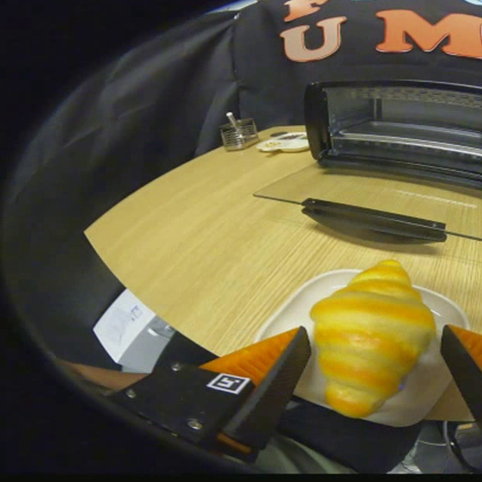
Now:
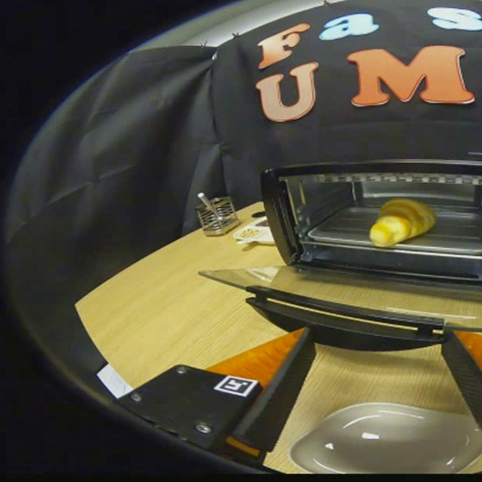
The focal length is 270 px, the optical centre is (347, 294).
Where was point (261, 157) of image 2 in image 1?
[280, 90]
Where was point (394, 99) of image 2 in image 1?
[417, 49]
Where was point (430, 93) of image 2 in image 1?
[451, 48]
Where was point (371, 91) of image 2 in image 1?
[396, 41]
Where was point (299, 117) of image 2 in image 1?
[322, 58]
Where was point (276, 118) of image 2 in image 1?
[298, 58]
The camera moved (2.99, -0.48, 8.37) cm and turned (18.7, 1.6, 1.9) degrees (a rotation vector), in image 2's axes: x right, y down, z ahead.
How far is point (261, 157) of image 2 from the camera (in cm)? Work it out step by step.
In image 1: (280, 90)
Lens distortion: too large to triangulate
Depth by eye ~ 79.4 cm
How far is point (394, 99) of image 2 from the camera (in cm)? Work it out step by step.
In image 1: (417, 49)
Lens distortion: too large to triangulate
Depth by eye ~ 49.1 cm
